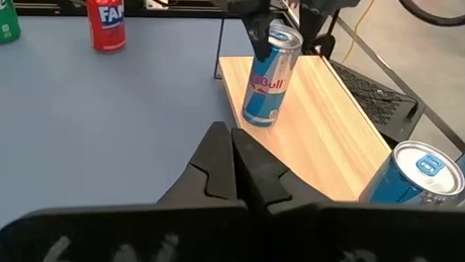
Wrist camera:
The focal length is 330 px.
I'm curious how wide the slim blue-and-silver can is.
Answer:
The slim blue-and-silver can measures 5.1 cm across.
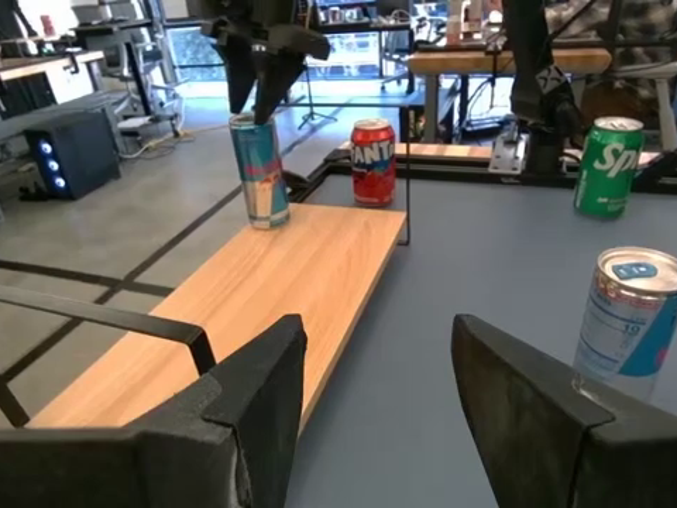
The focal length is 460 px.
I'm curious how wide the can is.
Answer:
The can measures 5.3 cm across.
